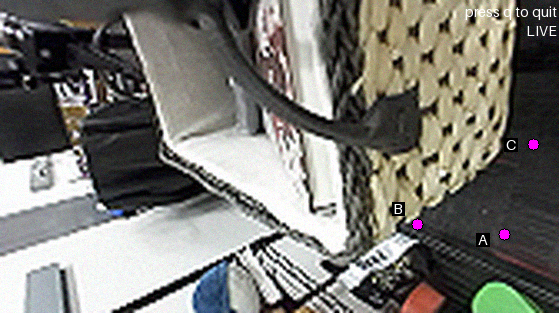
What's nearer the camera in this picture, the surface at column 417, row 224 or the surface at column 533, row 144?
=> The surface at column 533, row 144
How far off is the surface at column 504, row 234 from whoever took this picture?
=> 11.6 inches
